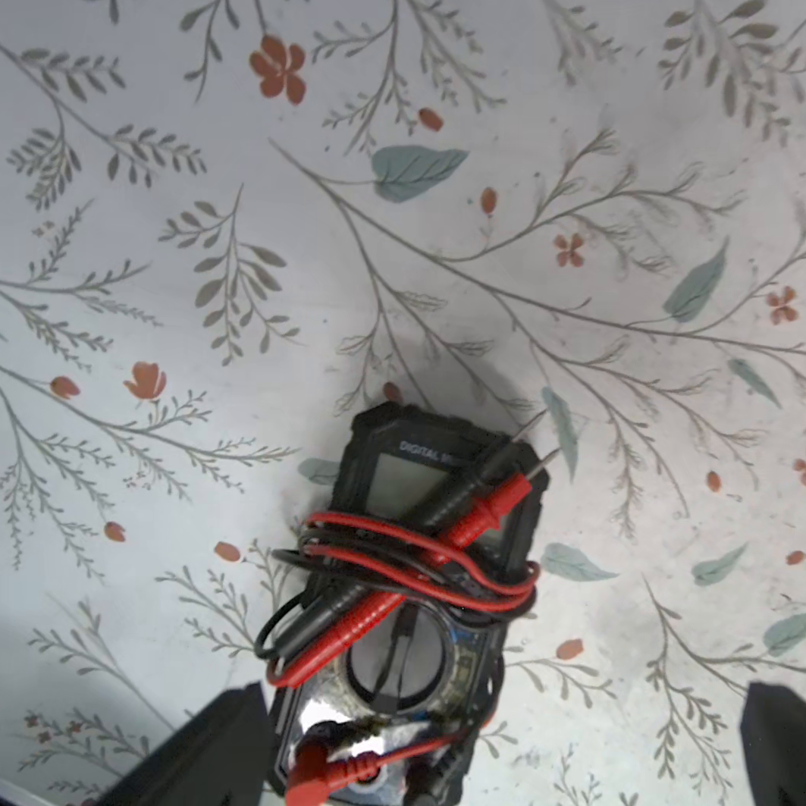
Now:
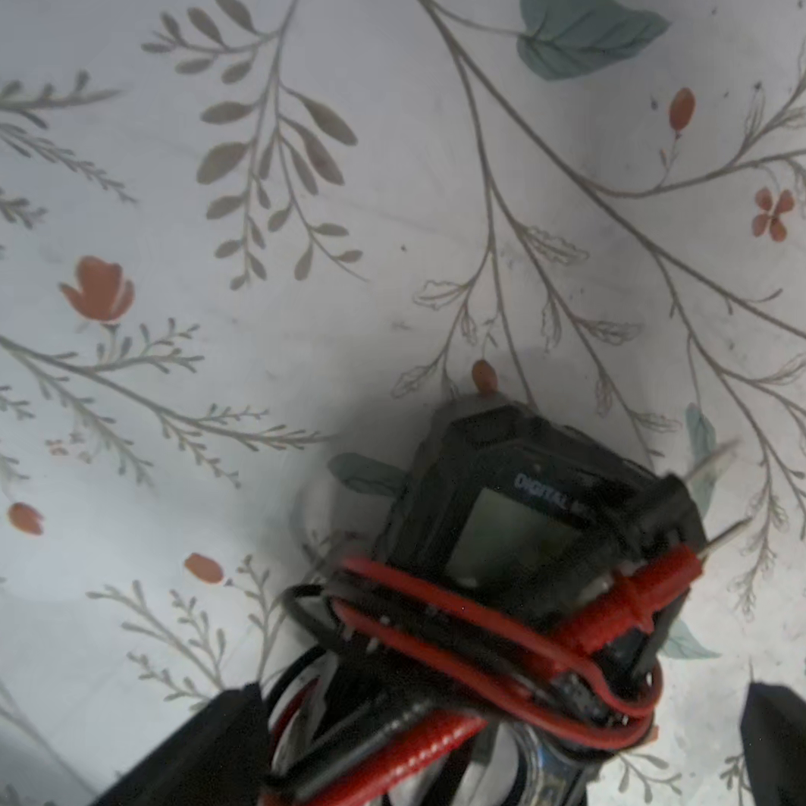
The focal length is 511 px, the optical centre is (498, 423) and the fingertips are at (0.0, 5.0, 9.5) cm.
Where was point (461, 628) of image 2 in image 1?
[377, 540]
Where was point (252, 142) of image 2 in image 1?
[224, 278]
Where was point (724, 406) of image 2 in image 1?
[569, 384]
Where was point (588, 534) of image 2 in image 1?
[457, 474]
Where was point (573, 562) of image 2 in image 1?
[446, 491]
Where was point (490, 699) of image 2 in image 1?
[399, 581]
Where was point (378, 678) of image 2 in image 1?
[330, 581]
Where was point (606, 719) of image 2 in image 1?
[485, 594]
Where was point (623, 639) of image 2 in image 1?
[489, 540]
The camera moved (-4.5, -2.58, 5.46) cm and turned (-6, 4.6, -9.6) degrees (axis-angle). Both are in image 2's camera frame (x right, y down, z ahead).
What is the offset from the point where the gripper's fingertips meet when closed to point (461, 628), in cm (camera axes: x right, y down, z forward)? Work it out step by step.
Same point in image 1: (377, 540)
Lens distortion: small
Without the rotation = (377, 540) rotated by (6, -4.6, 9.6) degrees = (322, 462)
Disparity in y = 462 - 628 = -166 px
Pixels from centre = 462 - 423 = 39 px
Depth = (focal length × move down - pixels from centre × move ahead) / disparity = (511 × (-2.58) - 39 × 5.46) / (-166) = (-1318.38 - 212.94) / (-166) = -1531.32 / (-166) = 9.2 cm
Right of the camera ≈ -0.7 cm
Down from the camera ≈ 3.5 cm
Offset = (right, down, depth) - fingertips = (-0.7, 3.5, 9.2) - (0.0, 5.0, 9.5) = (-0.7, -1.5, -0.3) cm
Between the fingers? maybe
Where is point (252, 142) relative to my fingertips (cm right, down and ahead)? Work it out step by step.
Same point in image 1: (224, 278)
Lens distortion: small
Without the rotation = (224, 278) rotated by (6, -4.6, 9.6) degrees = (192, 158)
Disparity in x = 192 - 252 = -60 px
Pixels from centre = 192 - 498 = -306 px
Depth = (focal length × move right - pixels from centre × move ahead) / disparity = (511 × (-4.5) - (-306) × 5.46) / (-60) = (-2299.5 - (-1670.76)) / (-60) = -628.74 / (-60) = 10.5 cm
Right of the camera ≈ -5.1 cm
Down from the camera ≈ -5.4 cm
Offset = (right, down, depth) - fingertips = (-5.1, -5.4, 10.5) - (0.0, 5.0, 9.5) = (-5.1, -10.4, 1.0) cm
Between the fingers? no
